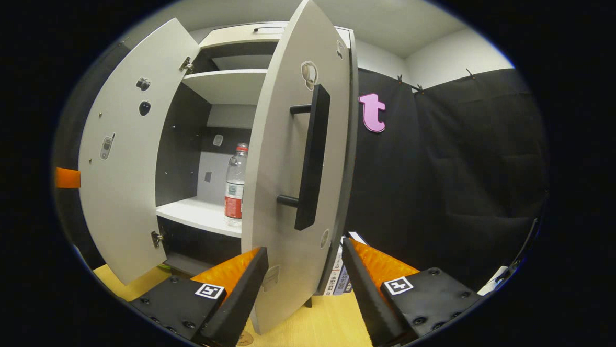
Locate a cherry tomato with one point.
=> Not visible
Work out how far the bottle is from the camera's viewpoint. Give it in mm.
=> ~351 mm
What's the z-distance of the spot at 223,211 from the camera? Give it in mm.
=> ~478 mm
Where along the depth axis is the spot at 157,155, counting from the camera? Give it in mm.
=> ~305 mm
